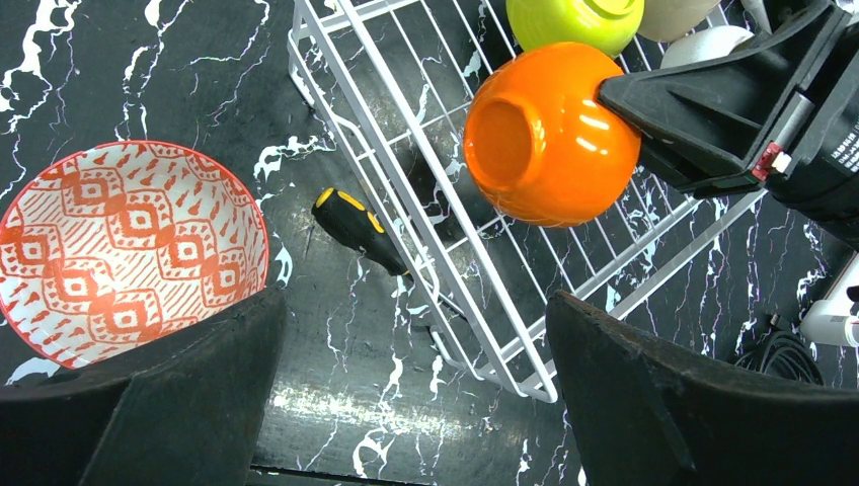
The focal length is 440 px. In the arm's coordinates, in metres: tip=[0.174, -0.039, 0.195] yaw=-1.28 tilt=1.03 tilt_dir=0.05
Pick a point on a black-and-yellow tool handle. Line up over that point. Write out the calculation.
Black-and-yellow tool handle: pixel (347, 222)
Spot straight below the gripper: (327, 295)
Gap right in the image ≈ 0.009 m
Gap up in the image ≈ 0.052 m
Image right, in the arm's axes = (cos(yaw), sin(yaw)) = (cos(-1.28), sin(-1.28)) = (0.287, -0.958)
Image up, in the arm's axes = (-sin(yaw), cos(yaw)) = (0.958, 0.287)
Move = gap right * image right + gap up * image up = 0.009 * (0.287, -0.958) + 0.052 * (0.958, 0.287) = (0.052, 0.006) m
New position = tip + move = (0.174, -0.039) + (0.052, 0.006) = (0.226, -0.033) m
Distance to move = sqrt(0.052^2 + 0.006^2) = 0.052 m
Lined up before moving (within 0.02 m)? 0.052 >= 0.02, so no
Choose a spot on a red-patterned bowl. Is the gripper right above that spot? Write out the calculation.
Red-patterned bowl: pixel (135, 240)
Spot straight below the gripper: (327, 295)
Gap right in the image ≈ -0.116 m
Gap up in the image ≈ 0.033 m
Image right, in the arm's axes = (cos(yaw), sin(yaw)) = (cos(-1.28), sin(-1.28)) = (0.287, -0.958)
Image up, in the arm's axes = (-sin(yaw), cos(yaw)) = (0.958, 0.287)
Move = gap right * image right + gap up * image up = -0.116 * (0.287, -0.958) + 0.033 * (0.958, 0.287) = (-0.002, 0.121) m
New position = tip + move = (0.174, -0.039) + (-0.002, 0.121) = (0.172, 0.082) m
Distance to move = sqrt((-0.002)^2 + 0.121^2) = 0.121 m
Lined up (within 0.02 m)? 0.121 >= 0.02, so no
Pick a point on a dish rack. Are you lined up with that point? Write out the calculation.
Dish rack: pixel (484, 260)
Spot straight below the gripper: (327, 295)
Gap right in the image ≈ 0.051 m
Gap up in the image ≈ 0.018 m
Image right, in the arm's axes = (cos(yaw), sin(yaw)) = (cos(-1.28), sin(-1.28)) = (0.287, -0.958)
Image up, in the arm's axes = (-sin(yaw), cos(yaw)) = (0.958, 0.287)
Move = gap right * image right + gap up * image up = 0.051 * (0.287, -0.958) + 0.018 * (0.958, 0.287) = (0.032, -0.044) m
New position = tip + move = (0.174, -0.039) + (0.032, -0.044) = (0.206, -0.083) m
Distance to move = sqrt(0.032^2 + (-0.044)^2) = 0.054 m
Lined up (within 0.02 m)? 0.054 >= 0.02, so no
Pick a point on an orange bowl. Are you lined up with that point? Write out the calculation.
Orange bowl: pixel (553, 147)
Spot straight below the gripper: (327, 295)
Gap right in the image ≈ 0.095 m
Gap up in the image ≈ 0.080 m
Image right, in the arm's axes = (cos(yaw), sin(yaw)) = (cos(-1.28), sin(-1.28)) = (0.287, -0.958)
Image up, in the arm's axes = (-sin(yaw), cos(yaw)) = (0.958, 0.287)
Move = gap right * image right + gap up * image up = 0.095 * (0.287, -0.958) + 0.080 * (0.958, 0.287) = (0.104, -0.068) m
New position = tip + move = (0.174, -0.039) + (0.104, -0.068) = (0.278, -0.107) m
Distance to move = sqrt(0.104^2 + (-0.068)^2) = 0.124 m
Lined up (within 0.02 m)? 0.124 >= 0.02, so no
